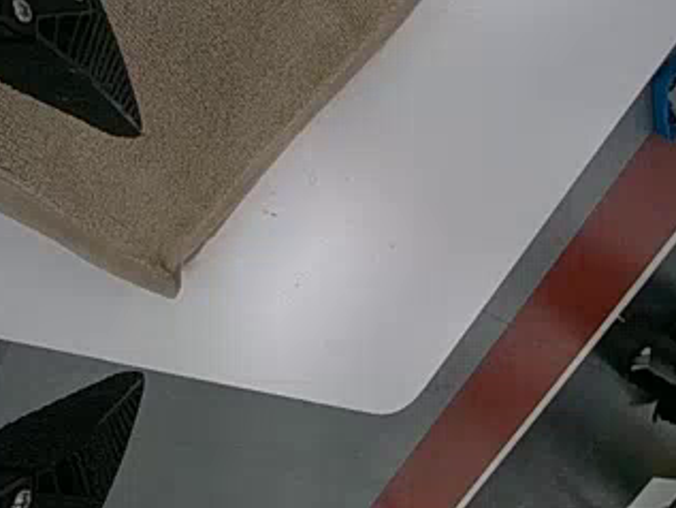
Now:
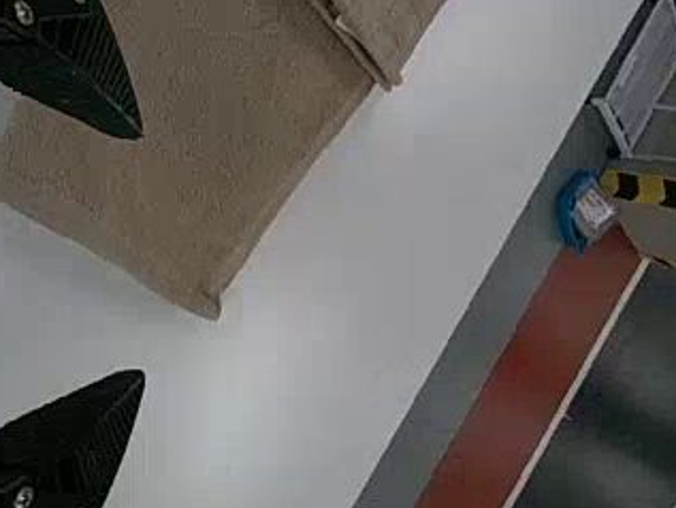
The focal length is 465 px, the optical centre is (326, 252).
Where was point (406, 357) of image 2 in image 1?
[563, 147]
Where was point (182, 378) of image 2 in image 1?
[356, 111]
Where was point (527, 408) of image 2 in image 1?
[583, 306]
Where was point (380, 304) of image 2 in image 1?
[553, 70]
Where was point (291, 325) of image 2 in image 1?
[465, 73]
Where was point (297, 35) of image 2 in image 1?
out of view
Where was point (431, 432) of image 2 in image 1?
[487, 318]
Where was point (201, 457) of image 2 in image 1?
[362, 213]
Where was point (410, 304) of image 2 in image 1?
[581, 79]
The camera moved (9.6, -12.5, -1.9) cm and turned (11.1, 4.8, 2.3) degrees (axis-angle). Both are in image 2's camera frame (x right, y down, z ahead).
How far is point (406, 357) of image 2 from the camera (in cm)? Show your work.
Match in image 1: (563, 147)
Lens distortion: small
Corrected for the turn = (563, 147) rotated by (-11.1, -4.8, -2.3) degrees = (508, 233)
Parallax in y = 233 - 357 = -124 px
Pixels from centre = 233 - 252 = -19 px
Depth = (focal length * move down - pixels from centre * move ahead) / parallax = (465 * (-12.5) - (-19) * (-1.9)) / (-124) = (-5812.5 - 36.1) / (-124) = -5848.6 / (-124) = 47.2 cm
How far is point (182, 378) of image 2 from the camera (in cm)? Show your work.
Match in image 1: (356, 111)
Lens distortion: small
Corrected for the turn = (356, 111) rotated by (-11.1, -4.8, -2.3) degrees = (313, 205)
Parallax in y = 205 - 378 = -173 px
Pixels from centre = 205 - 252 = -47 px
Depth = (focal length * move down - pixels from centre * move ahead) / parallax = (465 * (-12.5) - (-47) * (-1.9)) / (-173) = (-5812.5 - 89.3) / (-173) = -5901.8 / (-173) = 34.1 cm
